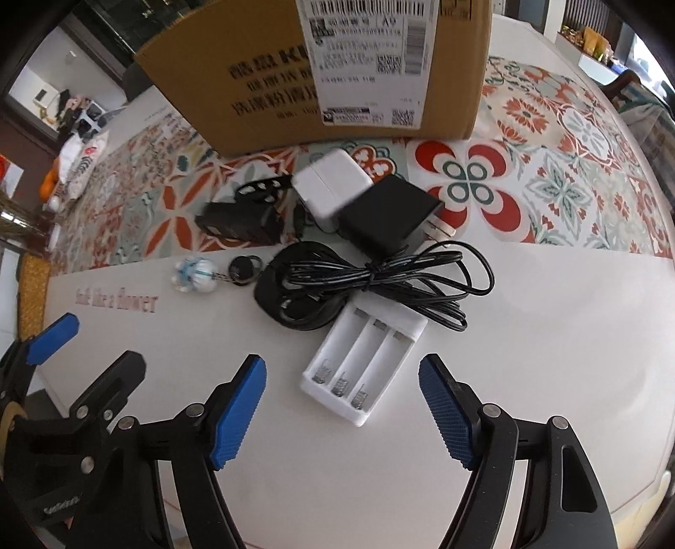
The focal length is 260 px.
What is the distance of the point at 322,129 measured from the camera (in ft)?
0.588

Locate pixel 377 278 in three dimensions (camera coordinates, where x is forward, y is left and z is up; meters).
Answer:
(0.133, -0.018, 0.006)

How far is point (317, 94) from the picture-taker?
142mm

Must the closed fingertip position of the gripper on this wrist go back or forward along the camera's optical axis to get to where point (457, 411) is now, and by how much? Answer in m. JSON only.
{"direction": "back", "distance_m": 0.057}

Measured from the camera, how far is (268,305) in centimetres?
15.2

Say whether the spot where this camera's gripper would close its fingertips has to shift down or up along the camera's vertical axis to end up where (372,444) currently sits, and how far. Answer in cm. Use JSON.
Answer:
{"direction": "down", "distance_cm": 6.0}

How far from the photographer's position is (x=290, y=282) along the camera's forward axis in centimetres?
14.1

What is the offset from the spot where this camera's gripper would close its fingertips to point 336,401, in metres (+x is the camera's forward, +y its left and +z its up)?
(0.011, 0.004, -0.027)

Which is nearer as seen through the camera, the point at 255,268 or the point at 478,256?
the point at 478,256

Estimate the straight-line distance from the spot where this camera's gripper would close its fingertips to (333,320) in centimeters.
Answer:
4.1

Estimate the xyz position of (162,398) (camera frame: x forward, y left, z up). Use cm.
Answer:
(18.4, 16.6, -10.0)

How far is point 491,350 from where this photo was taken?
0.460 feet

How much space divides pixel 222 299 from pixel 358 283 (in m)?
0.116

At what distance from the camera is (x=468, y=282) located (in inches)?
5.82

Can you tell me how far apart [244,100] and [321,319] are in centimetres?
16.8

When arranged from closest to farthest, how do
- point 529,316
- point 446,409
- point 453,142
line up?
1. point 446,409
2. point 529,316
3. point 453,142

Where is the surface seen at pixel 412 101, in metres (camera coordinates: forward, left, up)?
(0.138, -0.049, 0.129)

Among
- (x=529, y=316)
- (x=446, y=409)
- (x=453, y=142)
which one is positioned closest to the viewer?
(x=446, y=409)

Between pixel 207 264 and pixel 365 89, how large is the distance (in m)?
0.166

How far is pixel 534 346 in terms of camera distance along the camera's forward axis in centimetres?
13.3

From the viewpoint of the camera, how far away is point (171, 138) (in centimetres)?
27.4

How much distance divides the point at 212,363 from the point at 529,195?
27.9 cm

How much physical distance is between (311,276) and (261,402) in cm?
9.9

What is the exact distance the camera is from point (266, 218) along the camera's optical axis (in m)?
0.163

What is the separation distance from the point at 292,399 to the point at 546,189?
9.93 inches

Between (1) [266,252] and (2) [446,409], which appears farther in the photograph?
(1) [266,252]

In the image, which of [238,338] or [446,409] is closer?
[446,409]
